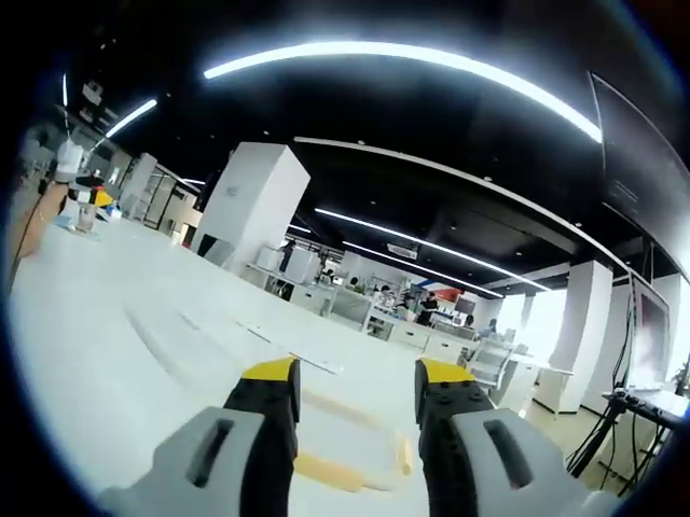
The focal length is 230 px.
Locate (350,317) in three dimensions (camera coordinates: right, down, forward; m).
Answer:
(-0.066, 0.575, 2.341)

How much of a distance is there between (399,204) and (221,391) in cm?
406.9

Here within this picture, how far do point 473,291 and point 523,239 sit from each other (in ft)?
5.831

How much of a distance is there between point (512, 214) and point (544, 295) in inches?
108.95

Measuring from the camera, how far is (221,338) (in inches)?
14.61

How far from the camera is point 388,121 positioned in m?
2.327

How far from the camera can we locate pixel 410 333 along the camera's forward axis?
225.5 cm

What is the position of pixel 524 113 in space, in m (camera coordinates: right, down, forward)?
(1.631, -1.454, 1.396)

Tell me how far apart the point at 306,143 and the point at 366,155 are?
0.964 m

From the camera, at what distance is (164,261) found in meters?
0.677

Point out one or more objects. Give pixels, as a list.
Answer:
- monitor (647,323)

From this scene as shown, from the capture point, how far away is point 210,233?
2.917 m

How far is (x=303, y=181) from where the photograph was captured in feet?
12.573

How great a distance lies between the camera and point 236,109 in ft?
8.451

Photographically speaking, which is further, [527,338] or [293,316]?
[527,338]

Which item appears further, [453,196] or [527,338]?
[527,338]

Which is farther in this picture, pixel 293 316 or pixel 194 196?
pixel 194 196

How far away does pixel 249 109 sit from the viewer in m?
2.558
